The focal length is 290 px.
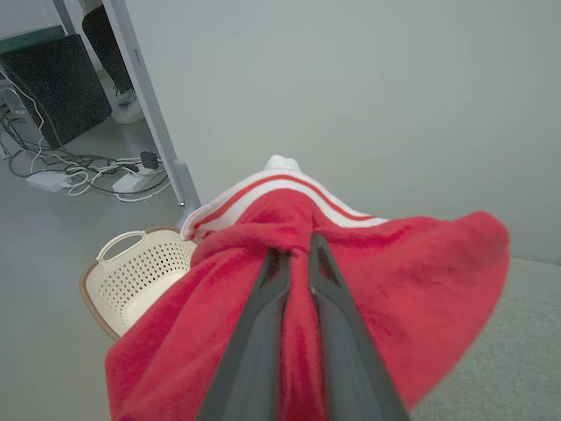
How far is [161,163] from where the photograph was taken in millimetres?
1278

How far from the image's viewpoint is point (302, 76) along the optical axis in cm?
53.2

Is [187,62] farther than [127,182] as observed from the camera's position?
No

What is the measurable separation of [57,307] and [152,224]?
349mm

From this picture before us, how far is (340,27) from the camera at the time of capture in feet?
1.505

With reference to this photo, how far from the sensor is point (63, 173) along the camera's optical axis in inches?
51.53

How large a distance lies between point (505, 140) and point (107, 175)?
1.393 m

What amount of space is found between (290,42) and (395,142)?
0.857 ft

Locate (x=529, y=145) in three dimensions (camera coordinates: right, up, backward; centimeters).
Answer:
(42.1, 11.1, -44.1)

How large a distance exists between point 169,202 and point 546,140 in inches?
42.60

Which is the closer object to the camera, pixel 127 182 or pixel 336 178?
pixel 336 178

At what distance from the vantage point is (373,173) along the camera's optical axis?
0.591m

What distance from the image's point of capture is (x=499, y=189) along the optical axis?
0.502 m

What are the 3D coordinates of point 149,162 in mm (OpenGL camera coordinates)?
(-533, 195, -1213)

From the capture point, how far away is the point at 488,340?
21.1cm

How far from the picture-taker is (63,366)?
654mm

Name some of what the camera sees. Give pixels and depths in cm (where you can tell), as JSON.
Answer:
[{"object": "cream perforated basket", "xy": [130, 275], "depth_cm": 67.4}, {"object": "dark box", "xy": [43, 82], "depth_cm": 118.9}, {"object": "garment", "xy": [376, 292]}]

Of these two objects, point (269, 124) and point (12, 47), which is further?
point (12, 47)
